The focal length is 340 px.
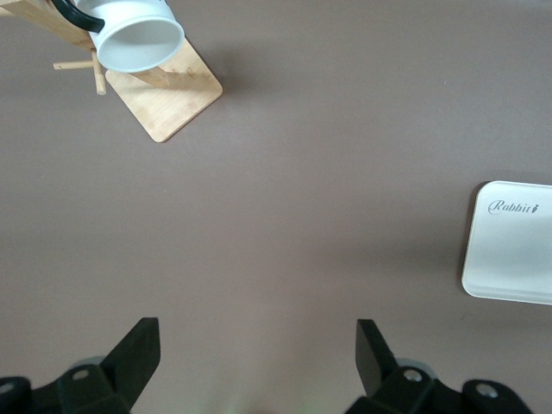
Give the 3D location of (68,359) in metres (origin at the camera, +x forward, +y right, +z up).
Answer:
(0.706, -0.448, -0.317)

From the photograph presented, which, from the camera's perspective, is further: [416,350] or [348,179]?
[416,350]

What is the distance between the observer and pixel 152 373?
0.142 m

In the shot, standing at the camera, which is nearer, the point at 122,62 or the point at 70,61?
the point at 122,62

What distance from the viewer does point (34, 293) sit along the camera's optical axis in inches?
27.03

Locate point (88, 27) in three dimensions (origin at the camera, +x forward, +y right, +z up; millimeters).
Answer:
(304, -175, 169)

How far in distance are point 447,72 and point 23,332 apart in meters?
0.979

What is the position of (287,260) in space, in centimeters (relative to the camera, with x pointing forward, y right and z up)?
(64.8, 1.7, -9.7)

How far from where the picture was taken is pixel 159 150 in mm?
628

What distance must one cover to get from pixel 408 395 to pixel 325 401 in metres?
0.687

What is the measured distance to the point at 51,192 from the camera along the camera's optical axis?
65.2 cm

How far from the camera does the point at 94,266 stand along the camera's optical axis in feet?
2.201

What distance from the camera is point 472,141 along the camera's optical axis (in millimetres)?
595

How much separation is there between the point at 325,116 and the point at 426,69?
19.2cm

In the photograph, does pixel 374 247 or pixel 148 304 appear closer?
pixel 374 247

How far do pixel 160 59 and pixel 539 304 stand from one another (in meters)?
0.765

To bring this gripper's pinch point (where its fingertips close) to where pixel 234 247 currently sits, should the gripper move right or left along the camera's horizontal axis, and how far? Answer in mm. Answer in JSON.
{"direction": "left", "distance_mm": 76}

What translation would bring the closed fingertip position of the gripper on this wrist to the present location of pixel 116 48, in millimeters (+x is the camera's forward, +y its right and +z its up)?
(164, -151, 223)

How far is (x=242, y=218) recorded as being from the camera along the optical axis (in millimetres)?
639

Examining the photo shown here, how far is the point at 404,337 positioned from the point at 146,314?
20.53 inches

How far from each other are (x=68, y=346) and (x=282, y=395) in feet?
1.519

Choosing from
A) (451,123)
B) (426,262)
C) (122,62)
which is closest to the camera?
(122,62)

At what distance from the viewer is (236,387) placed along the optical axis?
27.35 inches

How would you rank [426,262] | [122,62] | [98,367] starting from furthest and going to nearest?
[426,262] → [122,62] → [98,367]

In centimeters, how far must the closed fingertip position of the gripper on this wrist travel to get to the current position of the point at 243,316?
53.1

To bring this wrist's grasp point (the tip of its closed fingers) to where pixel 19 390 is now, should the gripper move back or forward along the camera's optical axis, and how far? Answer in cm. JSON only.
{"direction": "back", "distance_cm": 6.4}

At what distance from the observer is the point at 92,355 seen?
701 millimetres
